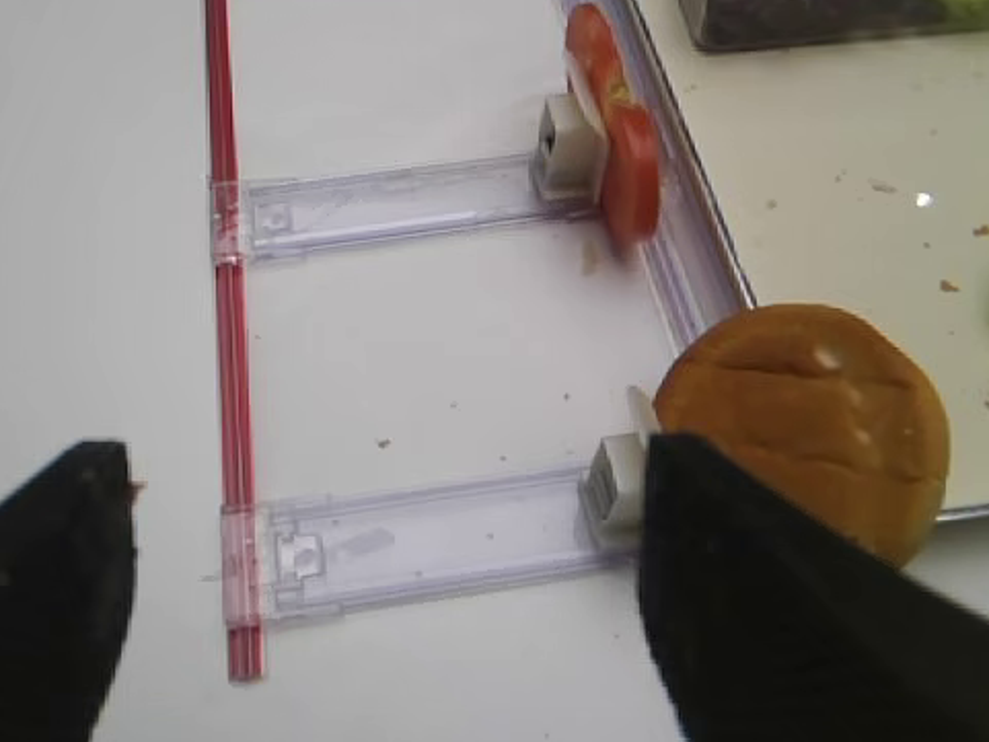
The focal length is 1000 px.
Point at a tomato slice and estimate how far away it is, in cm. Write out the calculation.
Pixel: (632, 183)
Edges: (629, 105), (629, 247)
Apparent size = 247 - 105 = 142 px
True size ≈ 5.1 cm
Distance = focal length × true size / apparent size = 1000 × 5.1 / 142 = 35.9 cm
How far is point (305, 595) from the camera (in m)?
0.324
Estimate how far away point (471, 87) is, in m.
0.443
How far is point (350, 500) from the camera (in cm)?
34.1
